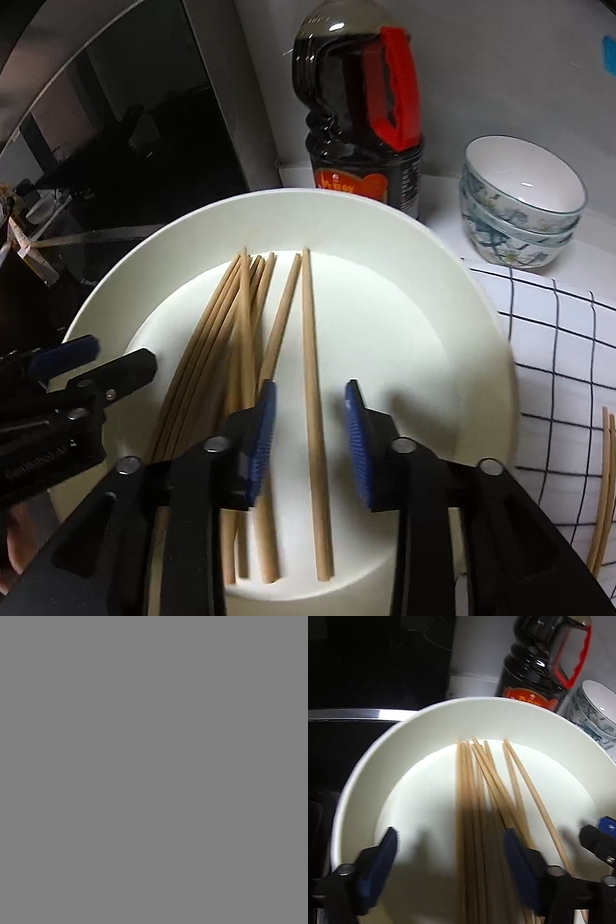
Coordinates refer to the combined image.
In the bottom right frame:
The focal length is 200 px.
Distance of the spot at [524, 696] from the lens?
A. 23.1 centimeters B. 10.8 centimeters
A. 23.1 centimeters

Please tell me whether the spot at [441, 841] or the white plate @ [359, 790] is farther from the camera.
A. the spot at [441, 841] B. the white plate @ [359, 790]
A. the spot at [441, 841]

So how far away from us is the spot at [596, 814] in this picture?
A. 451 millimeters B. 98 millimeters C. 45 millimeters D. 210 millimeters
D. 210 millimeters

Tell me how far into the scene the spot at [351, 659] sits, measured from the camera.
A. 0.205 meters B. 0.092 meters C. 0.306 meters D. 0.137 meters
A. 0.205 meters

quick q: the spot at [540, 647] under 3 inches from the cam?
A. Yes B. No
B. No

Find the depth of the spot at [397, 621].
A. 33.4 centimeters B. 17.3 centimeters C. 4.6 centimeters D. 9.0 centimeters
B. 17.3 centimeters

